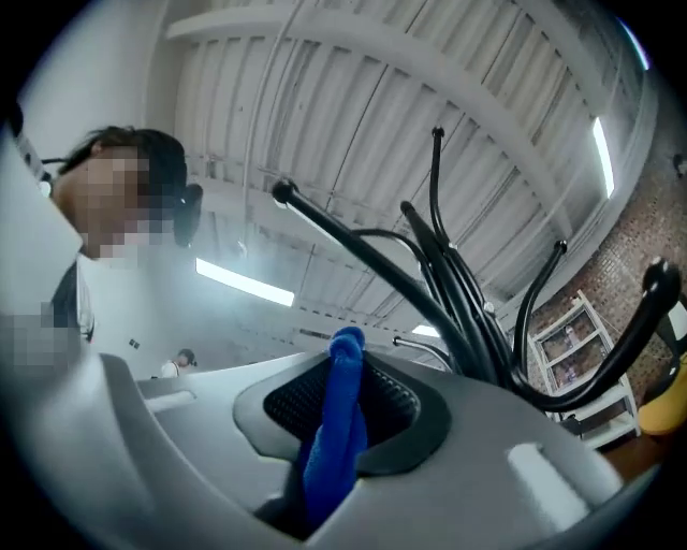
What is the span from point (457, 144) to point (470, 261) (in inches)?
59.41

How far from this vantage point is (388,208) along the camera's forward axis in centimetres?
155.7

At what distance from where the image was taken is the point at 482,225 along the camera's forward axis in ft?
5.078

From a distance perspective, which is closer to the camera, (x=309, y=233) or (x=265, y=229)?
(x=309, y=233)

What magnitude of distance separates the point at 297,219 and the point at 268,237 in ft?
2.537

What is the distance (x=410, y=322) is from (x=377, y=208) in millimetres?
2411

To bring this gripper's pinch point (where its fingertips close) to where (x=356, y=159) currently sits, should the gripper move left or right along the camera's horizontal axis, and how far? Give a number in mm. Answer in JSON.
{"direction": "right", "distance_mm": 98}

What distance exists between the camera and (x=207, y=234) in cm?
187.7

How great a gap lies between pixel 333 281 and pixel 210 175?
2051 mm

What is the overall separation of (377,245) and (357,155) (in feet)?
2.799

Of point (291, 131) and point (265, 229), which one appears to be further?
point (265, 229)

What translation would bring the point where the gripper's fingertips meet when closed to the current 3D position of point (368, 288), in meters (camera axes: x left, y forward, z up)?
(-0.338, 2.276, -0.179)

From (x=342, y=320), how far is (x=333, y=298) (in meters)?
0.697

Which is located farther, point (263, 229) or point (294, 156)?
point (263, 229)

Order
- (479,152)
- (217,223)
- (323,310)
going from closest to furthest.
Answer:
1. (479,152)
2. (217,223)
3. (323,310)

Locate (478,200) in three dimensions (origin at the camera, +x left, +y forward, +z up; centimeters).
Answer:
(-140.1, 136.1, 77.2)

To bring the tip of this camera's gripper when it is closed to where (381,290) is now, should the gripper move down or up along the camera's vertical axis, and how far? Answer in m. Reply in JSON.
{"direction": "down", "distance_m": 0.215}

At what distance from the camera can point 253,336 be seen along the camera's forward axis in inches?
159.78

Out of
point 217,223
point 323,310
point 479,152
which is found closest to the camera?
point 479,152

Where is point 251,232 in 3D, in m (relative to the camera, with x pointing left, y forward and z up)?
(1.186, 1.834, 0.505)

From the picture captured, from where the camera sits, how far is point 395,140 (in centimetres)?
110.8

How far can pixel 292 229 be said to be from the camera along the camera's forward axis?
1.390 m

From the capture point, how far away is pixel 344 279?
229.6 centimetres

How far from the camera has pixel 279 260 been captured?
6.962 ft

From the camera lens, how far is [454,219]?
1.556 metres

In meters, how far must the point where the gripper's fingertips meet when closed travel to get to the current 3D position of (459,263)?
0.150

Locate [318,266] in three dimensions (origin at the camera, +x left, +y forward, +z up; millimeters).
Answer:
(379, 2157, 79)
